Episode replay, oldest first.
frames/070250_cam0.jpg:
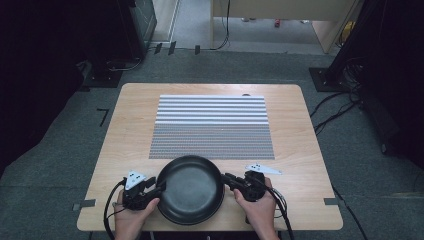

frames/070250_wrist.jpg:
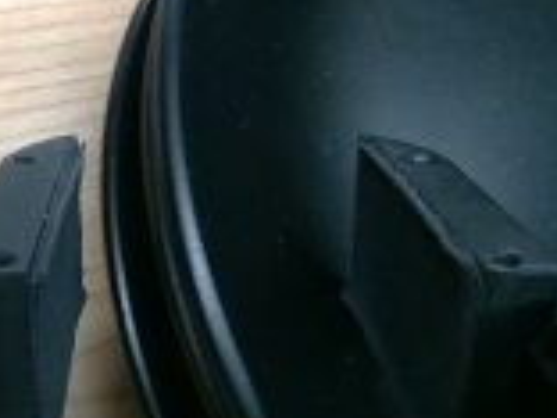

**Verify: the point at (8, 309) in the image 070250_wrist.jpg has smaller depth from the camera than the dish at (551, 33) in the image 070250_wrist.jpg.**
Yep.

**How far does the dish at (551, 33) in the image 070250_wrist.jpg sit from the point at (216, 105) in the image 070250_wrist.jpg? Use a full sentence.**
The segment joining the point at (216, 105) in the image 070250_wrist.jpg and the dish at (551, 33) in the image 070250_wrist.jpg has a length of 102 mm.

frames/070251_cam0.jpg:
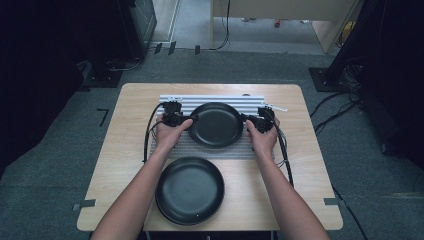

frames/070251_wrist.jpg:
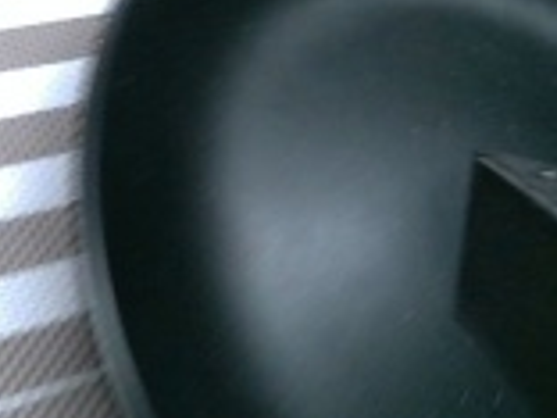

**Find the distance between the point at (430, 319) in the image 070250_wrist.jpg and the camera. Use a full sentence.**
The point at (430, 319) in the image 070250_wrist.jpg lies at roughly 83 mm from the camera.

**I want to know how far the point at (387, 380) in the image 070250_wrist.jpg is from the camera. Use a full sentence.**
The point at (387, 380) in the image 070250_wrist.jpg is at a depth of 102 mm.

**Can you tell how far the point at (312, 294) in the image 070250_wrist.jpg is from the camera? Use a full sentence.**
The depth of the point at (312, 294) in the image 070250_wrist.jpg is 101 mm.

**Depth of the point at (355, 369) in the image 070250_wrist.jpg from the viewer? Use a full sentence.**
The scene depth at the point at (355, 369) in the image 070250_wrist.jpg is 99 mm.

